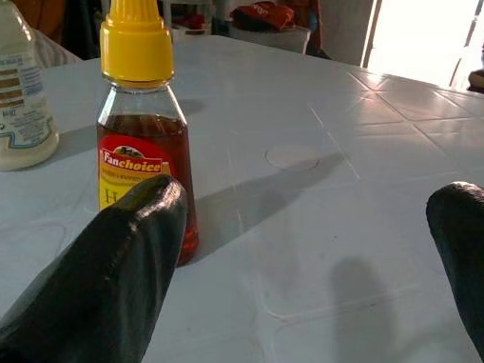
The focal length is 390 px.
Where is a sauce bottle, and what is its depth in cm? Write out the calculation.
Position in the image: (142, 128)
Edge pixels: (99, 112), (177, 104)
Size in pixels = √((177 - 99)² + (112 - 104)²) = 78 px
Physical size ≈ 3.8 cm
Distance = focal length × physical size / size in pixels = 390 × 3.8 / 78 = 19.0 cm
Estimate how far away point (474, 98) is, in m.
0.60
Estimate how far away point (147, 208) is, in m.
0.08
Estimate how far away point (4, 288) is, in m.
0.20
